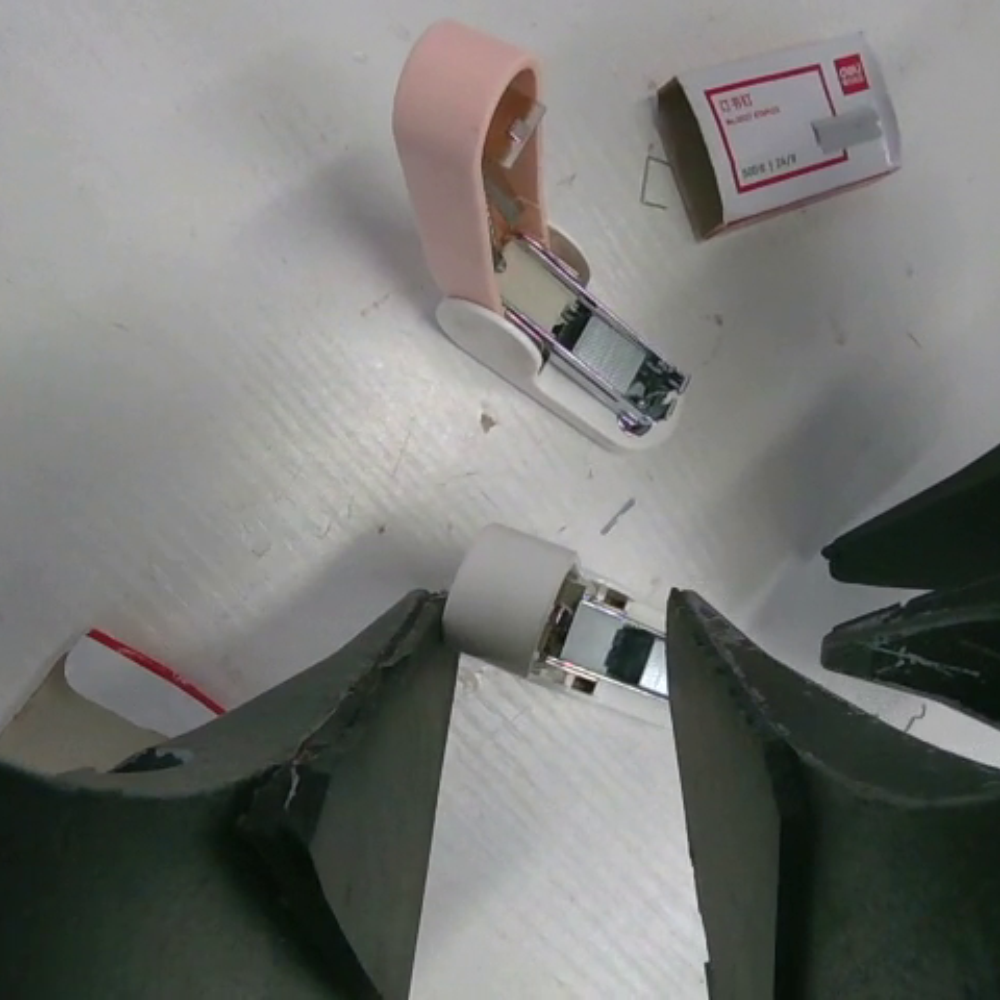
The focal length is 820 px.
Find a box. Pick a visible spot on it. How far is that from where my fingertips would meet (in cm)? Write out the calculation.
Where the fingertips would meet: pixel (557, 607), depth ≈ 14.9 cm
Box: pixel (771, 134), depth ≈ 21.0 cm
Ahead = object depth - fingertip depth = 21.0 - 14.9 = 6.1 cm
Right of the fingertips ≈ 5.6 cm
Down from the fingertips ≈ -11.5 cm
Total distance = √(ahead² + right² + down²) = √(6.1² + 5.6² + (-11.5)²) = 14.2 cm
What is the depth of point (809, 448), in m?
0.233
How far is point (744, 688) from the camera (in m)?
0.096
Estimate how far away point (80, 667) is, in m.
0.148
